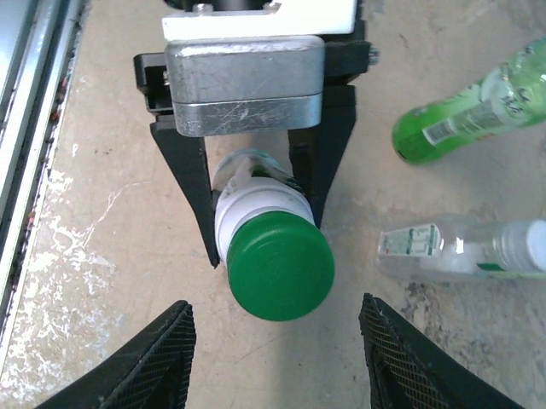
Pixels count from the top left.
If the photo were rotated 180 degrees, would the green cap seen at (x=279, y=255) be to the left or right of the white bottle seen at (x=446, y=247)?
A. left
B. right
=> B
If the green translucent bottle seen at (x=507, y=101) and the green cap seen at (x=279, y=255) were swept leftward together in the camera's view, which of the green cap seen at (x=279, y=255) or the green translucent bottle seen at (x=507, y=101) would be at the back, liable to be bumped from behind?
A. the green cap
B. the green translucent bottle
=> B
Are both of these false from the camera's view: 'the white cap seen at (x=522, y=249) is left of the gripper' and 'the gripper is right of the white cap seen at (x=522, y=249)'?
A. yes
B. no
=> A
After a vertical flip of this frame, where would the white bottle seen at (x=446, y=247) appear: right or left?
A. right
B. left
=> A
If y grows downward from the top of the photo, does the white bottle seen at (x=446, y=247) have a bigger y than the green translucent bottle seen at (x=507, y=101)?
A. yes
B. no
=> A
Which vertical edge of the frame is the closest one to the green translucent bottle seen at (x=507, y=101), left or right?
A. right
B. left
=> A
